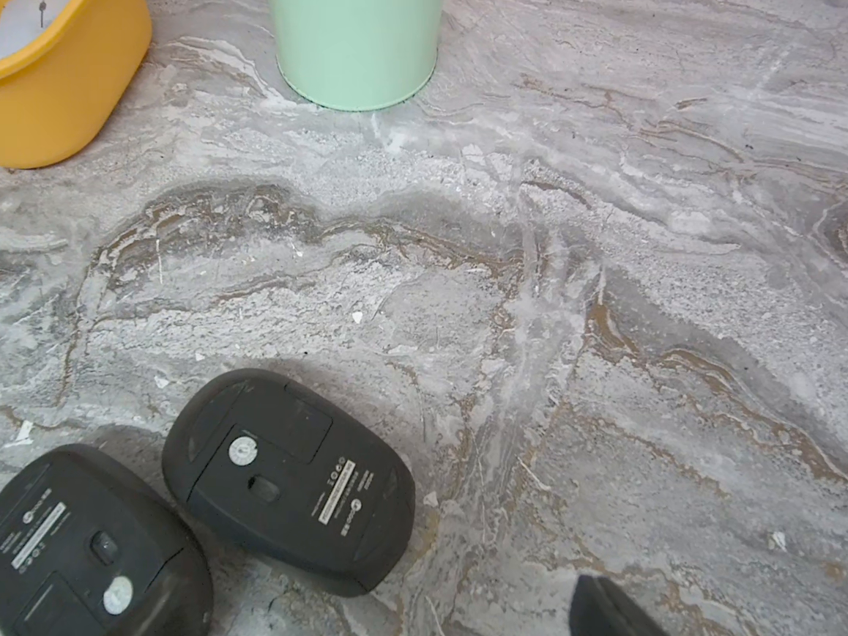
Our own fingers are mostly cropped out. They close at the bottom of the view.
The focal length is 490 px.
For the TCP to aim directly at the white mouse seen at (27, 15), the required in-plane correction is 224 mm to the left and 111 mm up.
The Euclidean distance from the gripper fingertips to the black mouse seen at (276, 467) is 100 mm.
The camera is separated from the white mouse seen at (27, 15) by 302 mm.
